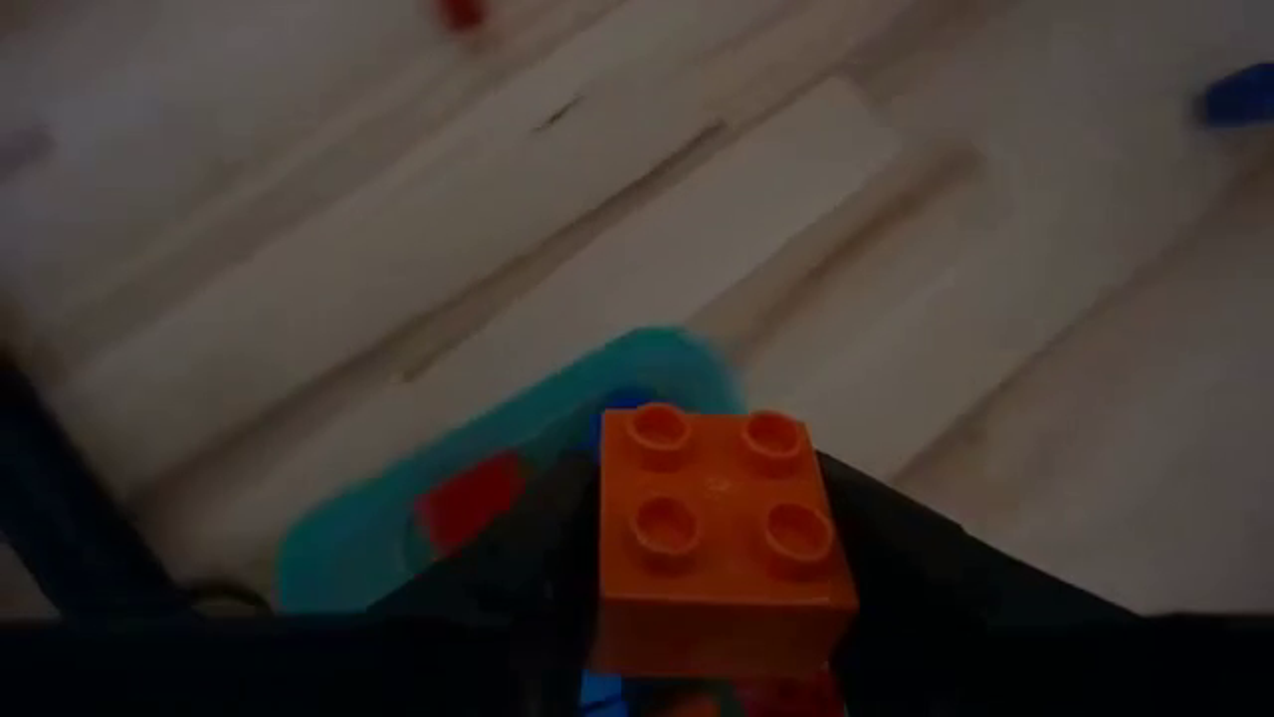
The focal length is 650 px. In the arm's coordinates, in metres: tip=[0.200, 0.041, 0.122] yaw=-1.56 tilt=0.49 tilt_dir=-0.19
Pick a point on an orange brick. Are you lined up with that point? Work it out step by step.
Orange brick: pixel (721, 526)
Where the gripper would land: (700, 476)
Gap right in the picture: about -0.003 m
Gap up in the picture: about -0.005 m
Picture right, in the arm's axes = (cos(yaw), sin(yaw)) = (cos(-1.56), sin(-1.56)) = (0.011, -1.000)
Picture up, in the arm's axes = (-sin(yaw), cos(yaw)) = (1.000, 0.011)
Move = gap right * picture right + gap up * picture up = -0.003 * (0.011, -1.000) + (-0.005) * (1.000, 0.011) = (-0.005, 0.003) m
Goal = tip + move = (0.200, 0.041) + (-0.005, 0.003) = (0.195, 0.044) m
Distance to move = sqrt((-0.005)^2 + 0.003^2) = 0.006 m
Lined up (within 0.02 m)? 0.006 < 0.02, so yes
